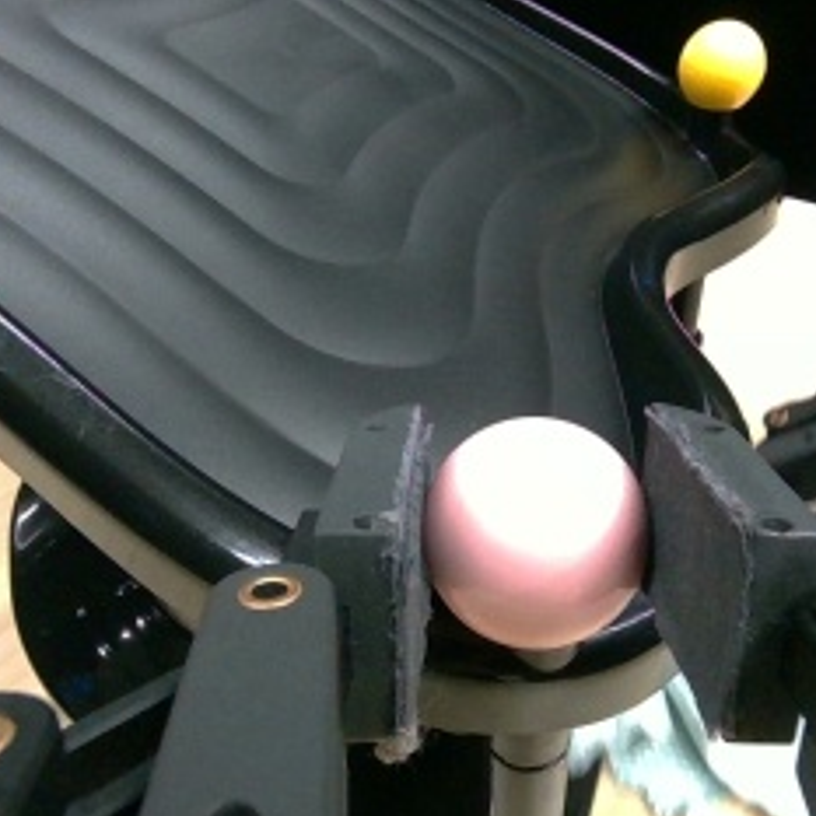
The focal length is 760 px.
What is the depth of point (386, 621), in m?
0.07
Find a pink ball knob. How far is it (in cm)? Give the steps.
Position in the image: (534, 516)
Endpoints: (534, 418), (534, 649)
Span in the image = 649 - 418 = 231 px
Physical span ~ 3.0 cm
Distance from the camera = focal length * physical span / span in the image = 760 * 3.0 / 231 = 9.9 cm
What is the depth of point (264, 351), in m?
0.16
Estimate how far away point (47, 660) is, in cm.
23.0
